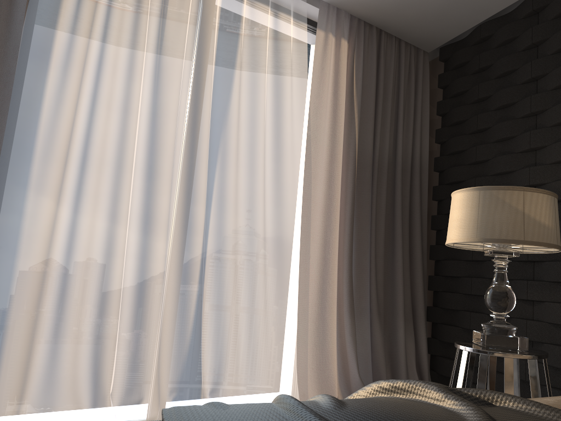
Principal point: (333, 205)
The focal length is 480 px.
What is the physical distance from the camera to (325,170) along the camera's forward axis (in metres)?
2.90

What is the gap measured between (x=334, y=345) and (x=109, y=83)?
1.77 meters

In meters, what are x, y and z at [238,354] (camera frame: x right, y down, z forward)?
(-0.50, 0.77, 2.51)

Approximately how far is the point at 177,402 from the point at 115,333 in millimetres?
485

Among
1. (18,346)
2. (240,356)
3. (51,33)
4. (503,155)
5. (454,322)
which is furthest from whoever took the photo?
(454,322)

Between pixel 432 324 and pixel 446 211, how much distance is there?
741mm

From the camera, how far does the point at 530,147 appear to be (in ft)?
8.46

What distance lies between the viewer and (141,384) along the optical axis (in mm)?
2170

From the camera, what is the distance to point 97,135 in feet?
7.03

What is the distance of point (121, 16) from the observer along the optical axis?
2.25m

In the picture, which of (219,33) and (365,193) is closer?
(219,33)

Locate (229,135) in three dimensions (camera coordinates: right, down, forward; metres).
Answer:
(-0.55, -0.37, 2.54)

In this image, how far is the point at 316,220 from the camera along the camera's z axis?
2.82 meters

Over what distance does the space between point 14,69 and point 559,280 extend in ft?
8.40

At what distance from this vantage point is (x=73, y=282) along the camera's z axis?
6.73 feet

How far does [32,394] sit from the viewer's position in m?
2.00

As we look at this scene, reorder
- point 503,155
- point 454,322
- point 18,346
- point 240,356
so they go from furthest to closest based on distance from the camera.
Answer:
point 454,322, point 503,155, point 240,356, point 18,346

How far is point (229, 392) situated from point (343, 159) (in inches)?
57.9

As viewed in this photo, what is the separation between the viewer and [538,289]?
2.42 m

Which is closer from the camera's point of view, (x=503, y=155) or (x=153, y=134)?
(x=153, y=134)

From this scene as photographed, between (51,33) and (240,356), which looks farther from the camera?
(240,356)

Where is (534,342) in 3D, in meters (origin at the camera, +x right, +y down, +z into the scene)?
(1.02, 0.69, 2.43)

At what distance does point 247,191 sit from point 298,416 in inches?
77.3
